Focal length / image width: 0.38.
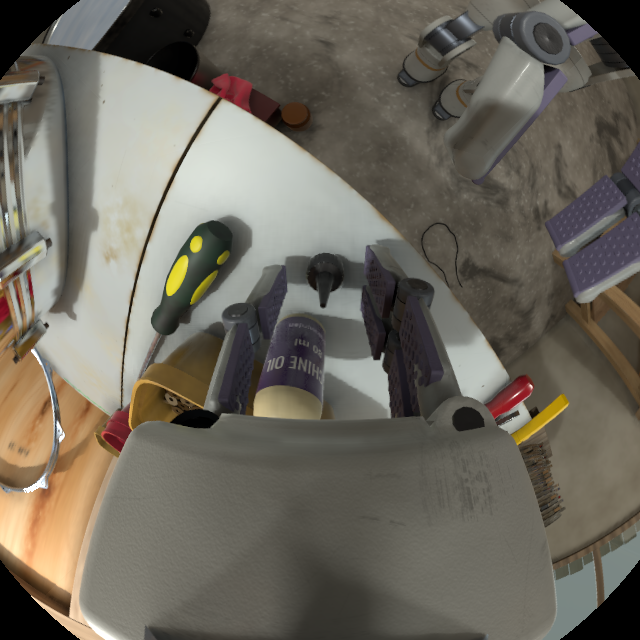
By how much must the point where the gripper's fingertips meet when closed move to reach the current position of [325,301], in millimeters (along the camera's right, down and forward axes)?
(0, 6, -9)

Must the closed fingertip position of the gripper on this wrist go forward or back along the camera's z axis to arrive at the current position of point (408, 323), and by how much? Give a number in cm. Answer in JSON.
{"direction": "back", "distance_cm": 5.1}

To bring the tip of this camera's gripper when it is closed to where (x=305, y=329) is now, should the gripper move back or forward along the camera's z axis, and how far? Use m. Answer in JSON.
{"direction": "forward", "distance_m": 0.030}

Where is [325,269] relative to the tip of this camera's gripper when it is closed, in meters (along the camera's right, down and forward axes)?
(0.001, -0.015, 0.011)

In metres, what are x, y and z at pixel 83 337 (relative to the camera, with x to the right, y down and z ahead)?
(-0.323, 0.024, 0.215)

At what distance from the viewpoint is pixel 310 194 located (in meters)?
0.13

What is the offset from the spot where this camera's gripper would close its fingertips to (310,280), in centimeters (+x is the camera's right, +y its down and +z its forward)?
(-0.8, -0.9, 1.6)

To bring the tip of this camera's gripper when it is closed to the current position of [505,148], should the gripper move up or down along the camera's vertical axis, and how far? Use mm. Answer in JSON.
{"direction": "up", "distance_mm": 32}

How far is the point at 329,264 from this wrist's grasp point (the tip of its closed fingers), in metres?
0.02

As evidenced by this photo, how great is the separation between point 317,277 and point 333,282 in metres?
0.01

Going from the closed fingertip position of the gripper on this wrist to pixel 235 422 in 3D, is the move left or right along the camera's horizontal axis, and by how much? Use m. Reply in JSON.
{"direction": "left", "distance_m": 0.020}

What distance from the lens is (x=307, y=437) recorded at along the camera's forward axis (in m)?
0.04

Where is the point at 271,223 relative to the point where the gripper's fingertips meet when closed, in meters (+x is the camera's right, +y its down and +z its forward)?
(-0.032, -0.044, 0.009)

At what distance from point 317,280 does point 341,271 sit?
1.6cm

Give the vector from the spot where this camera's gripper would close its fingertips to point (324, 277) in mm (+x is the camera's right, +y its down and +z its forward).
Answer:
(0, -9, 6)

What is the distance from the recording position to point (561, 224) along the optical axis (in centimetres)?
6.6

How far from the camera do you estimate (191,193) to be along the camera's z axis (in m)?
0.12

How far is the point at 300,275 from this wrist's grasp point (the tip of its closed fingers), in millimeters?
36

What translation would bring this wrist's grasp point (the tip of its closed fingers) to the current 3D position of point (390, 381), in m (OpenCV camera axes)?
(0.027, 0.041, -0.032)

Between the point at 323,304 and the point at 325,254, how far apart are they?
0.140ft
